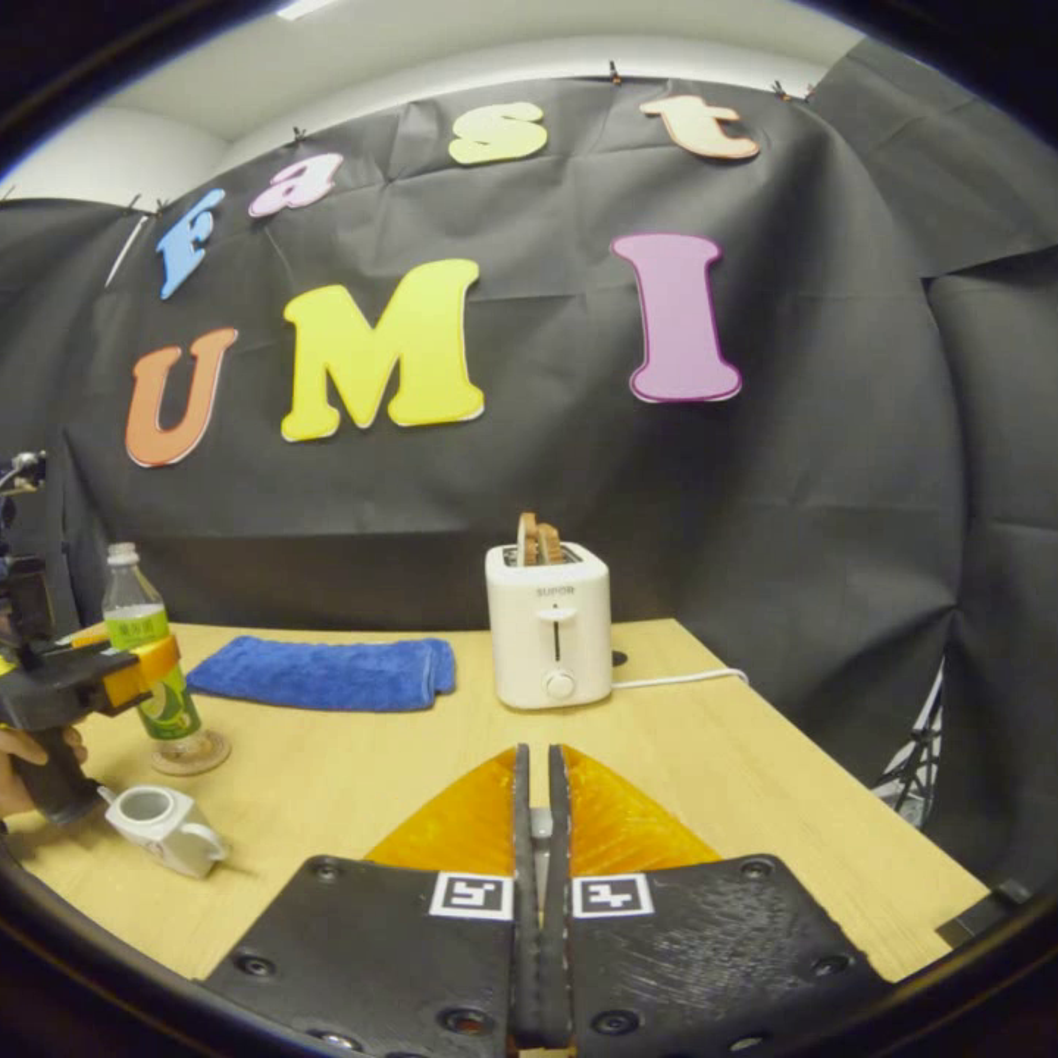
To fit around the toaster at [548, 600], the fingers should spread 11.7 centimetres.
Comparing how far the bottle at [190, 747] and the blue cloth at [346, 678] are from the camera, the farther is the blue cloth.
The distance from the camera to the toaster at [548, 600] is 45.2 centimetres.
